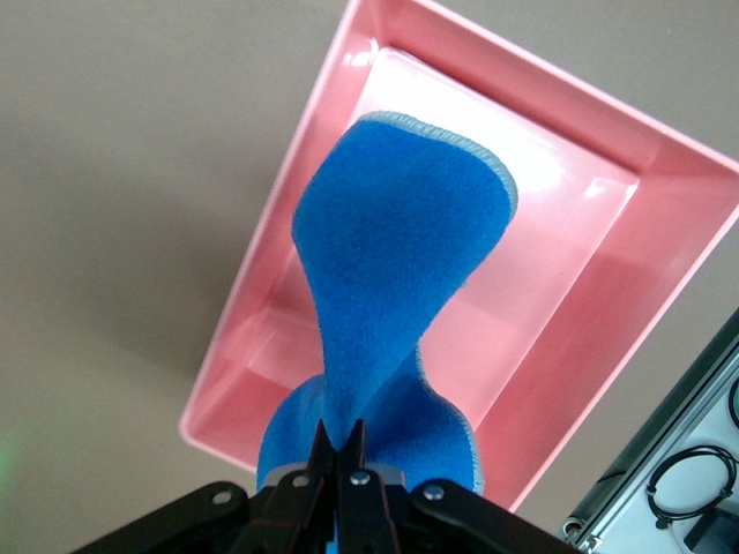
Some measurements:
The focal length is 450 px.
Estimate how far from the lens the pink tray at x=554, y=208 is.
34.6 cm

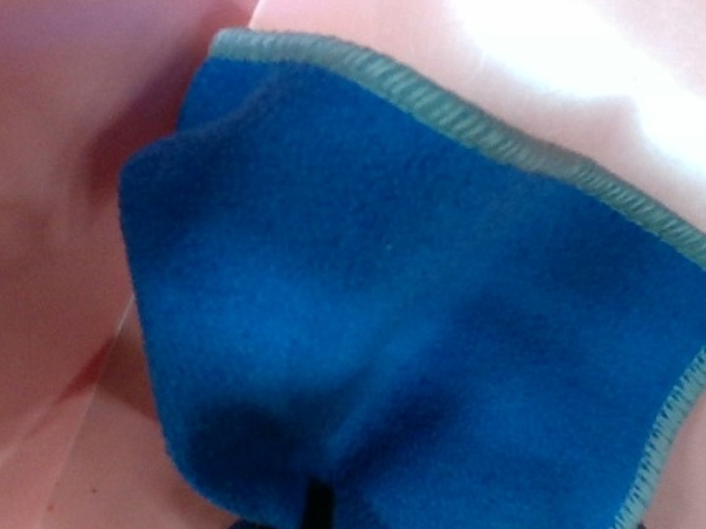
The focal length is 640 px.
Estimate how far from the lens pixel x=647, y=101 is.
13.4 cm

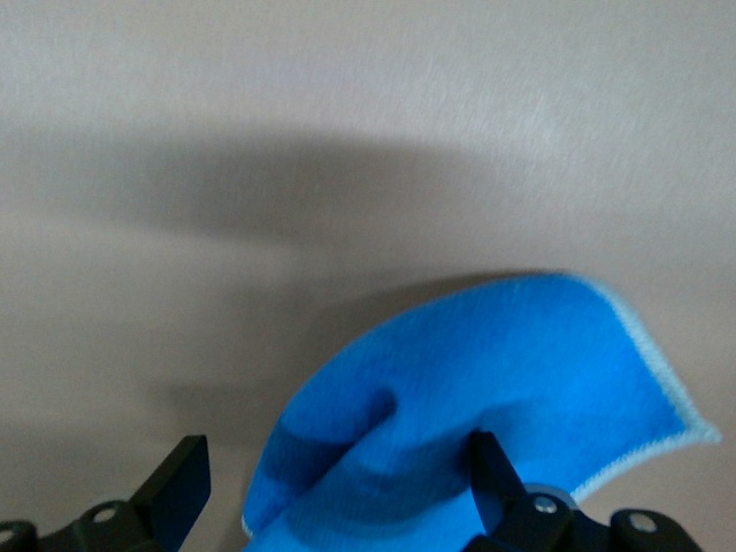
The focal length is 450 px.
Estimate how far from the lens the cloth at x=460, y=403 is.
13.5 cm

